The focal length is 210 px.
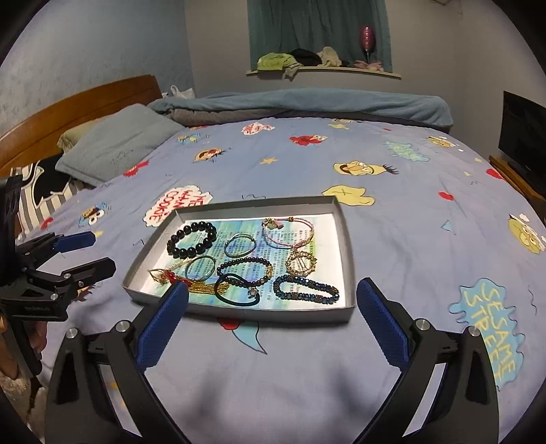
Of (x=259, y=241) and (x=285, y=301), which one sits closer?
(x=285, y=301)

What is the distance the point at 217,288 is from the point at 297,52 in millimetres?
2459

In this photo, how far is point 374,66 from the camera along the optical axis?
1539 mm

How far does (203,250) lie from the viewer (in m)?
0.309

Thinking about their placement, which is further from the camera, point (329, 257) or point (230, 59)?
point (230, 59)

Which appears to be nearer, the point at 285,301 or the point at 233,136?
the point at 285,301

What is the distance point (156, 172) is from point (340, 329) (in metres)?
0.681

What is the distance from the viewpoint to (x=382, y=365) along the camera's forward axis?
5.59 inches

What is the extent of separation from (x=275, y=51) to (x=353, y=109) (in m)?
1.762

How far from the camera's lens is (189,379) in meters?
0.156

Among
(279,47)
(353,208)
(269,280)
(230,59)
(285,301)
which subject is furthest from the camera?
(279,47)

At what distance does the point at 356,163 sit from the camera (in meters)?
0.488

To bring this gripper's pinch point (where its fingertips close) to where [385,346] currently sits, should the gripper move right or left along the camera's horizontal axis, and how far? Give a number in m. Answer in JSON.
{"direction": "right", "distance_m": 0.050}

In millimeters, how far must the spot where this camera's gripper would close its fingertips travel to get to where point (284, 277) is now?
122

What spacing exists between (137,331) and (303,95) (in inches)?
45.65

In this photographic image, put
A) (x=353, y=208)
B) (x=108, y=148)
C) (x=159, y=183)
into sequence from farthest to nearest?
(x=108, y=148) → (x=159, y=183) → (x=353, y=208)

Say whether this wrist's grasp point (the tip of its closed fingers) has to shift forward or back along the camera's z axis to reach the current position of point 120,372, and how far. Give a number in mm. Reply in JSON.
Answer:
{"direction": "back", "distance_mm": 89}

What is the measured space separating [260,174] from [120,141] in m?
0.781

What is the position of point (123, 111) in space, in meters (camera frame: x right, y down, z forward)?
(-0.858, -0.654, 0.871)

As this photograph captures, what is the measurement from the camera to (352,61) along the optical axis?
1.848 metres

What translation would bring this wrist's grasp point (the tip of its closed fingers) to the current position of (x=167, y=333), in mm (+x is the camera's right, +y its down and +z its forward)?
(-49, 14, -50)

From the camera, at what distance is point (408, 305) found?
0.184m

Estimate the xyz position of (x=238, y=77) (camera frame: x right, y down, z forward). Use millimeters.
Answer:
(-349, -1581, 1843)

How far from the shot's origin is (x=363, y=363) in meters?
0.150

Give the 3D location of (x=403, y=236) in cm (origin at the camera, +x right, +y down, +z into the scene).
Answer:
(19.7, 1.9, 26.7)

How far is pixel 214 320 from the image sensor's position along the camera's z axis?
214 mm

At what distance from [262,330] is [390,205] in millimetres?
296
